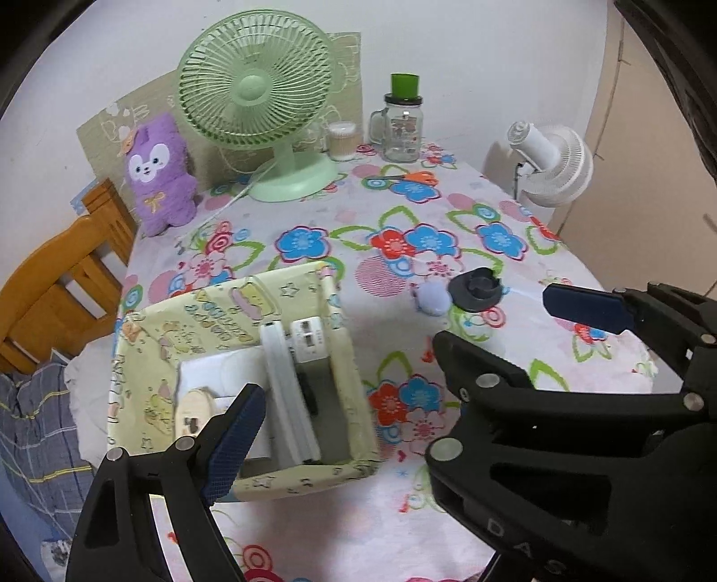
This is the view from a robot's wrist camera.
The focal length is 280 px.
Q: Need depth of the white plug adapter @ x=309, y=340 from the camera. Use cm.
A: The distance from the camera to the white plug adapter @ x=309, y=340 is 21.7 centimetres.
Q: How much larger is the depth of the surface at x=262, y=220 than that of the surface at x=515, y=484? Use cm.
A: The surface at x=262, y=220 is more remote from the camera than the surface at x=515, y=484 by 35.2 centimetres.
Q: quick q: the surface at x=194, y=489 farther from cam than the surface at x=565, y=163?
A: no
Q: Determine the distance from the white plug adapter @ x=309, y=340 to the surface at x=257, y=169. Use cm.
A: Measured in 3D, the distance from the white plug adapter @ x=309, y=340 to the surface at x=257, y=169 is 41.7 centimetres.
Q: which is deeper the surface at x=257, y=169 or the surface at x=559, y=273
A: Between the surface at x=257, y=169 and the surface at x=559, y=273, the more distant from the lens is the surface at x=257, y=169.
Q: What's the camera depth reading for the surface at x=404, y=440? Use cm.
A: The distance between the lens and the surface at x=404, y=440 is 21.9 centimetres.
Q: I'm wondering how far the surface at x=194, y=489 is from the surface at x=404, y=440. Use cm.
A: A straight line from the surface at x=404, y=440 to the surface at x=194, y=489 would be 19.7 centimetres long.
